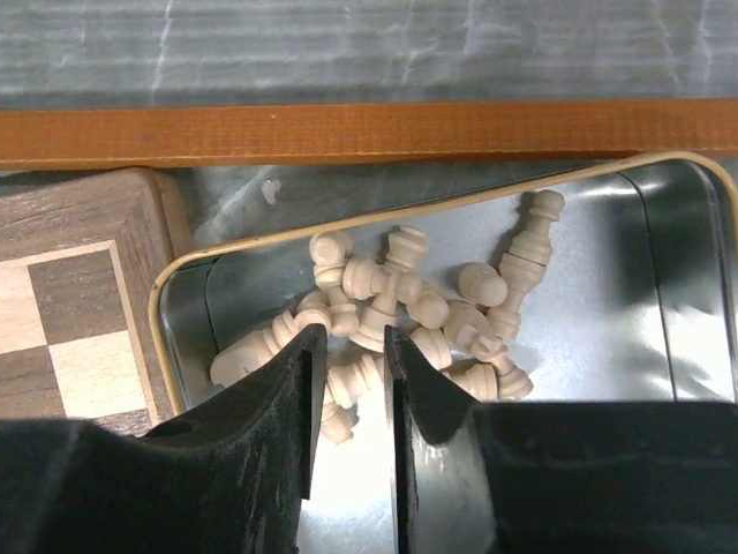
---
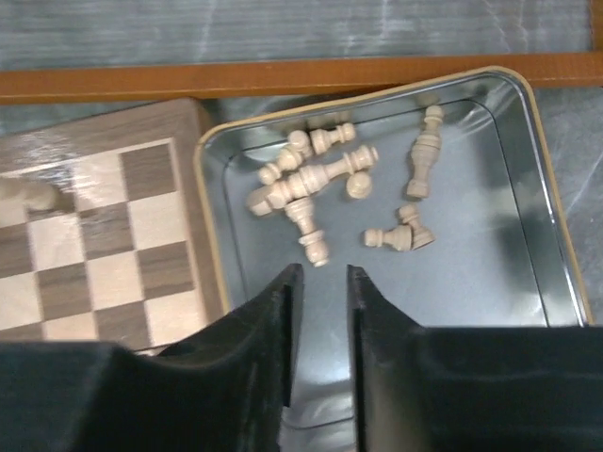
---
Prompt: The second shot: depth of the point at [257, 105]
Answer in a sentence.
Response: The point at [257, 105] sits about 0.278 m away.

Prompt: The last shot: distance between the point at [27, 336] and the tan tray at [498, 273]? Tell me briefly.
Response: Close to 0.289 m.

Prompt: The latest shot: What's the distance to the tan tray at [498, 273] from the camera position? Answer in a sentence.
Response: That's 0.251 m.

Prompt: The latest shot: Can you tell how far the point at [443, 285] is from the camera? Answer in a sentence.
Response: Its depth is about 0.255 m.

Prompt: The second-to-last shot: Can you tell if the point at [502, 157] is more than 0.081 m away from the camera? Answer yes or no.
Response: Yes.

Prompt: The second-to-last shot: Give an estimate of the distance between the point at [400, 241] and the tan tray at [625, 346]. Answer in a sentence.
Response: My estimate is 0.107 m.

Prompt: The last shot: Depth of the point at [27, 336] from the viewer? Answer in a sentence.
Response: I'd say 0.255 m.

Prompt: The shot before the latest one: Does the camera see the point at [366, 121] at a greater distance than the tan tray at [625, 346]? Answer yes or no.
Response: No.

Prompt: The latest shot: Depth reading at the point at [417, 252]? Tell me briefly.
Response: Close to 0.257 m.

